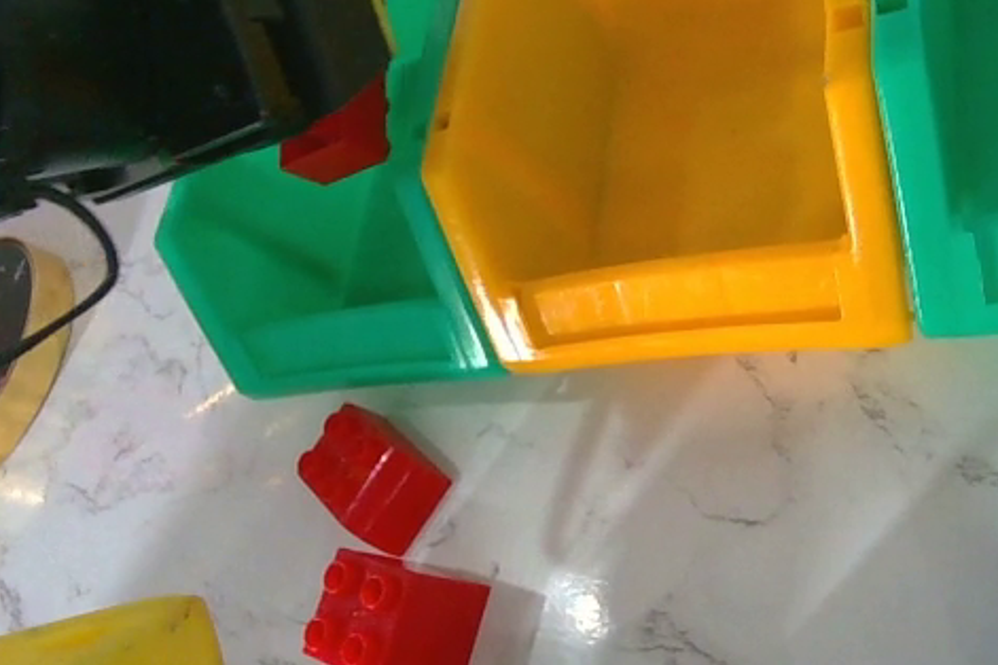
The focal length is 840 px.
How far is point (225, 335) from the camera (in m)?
0.293
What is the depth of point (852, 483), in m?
0.224
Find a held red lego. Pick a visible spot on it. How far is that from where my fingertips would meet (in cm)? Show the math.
Where the fingertips would meet: at (629, 646), depth ≈ 9.3 cm
Held red lego: at (333, 138), depth ≈ 23.0 cm
Forward = object depth − fingertip depth = 23.0 − 9.3 = 13.7 cm
Right of the fingertips ≈ -8.1 cm
Down from the fingertips ≈ -8.8 cm
Straight-line distance = √(forward² + right² + down²) = √(13.7² + (-8.1)² + (-8.8)²) = 18.2 cm
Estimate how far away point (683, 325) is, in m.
0.226
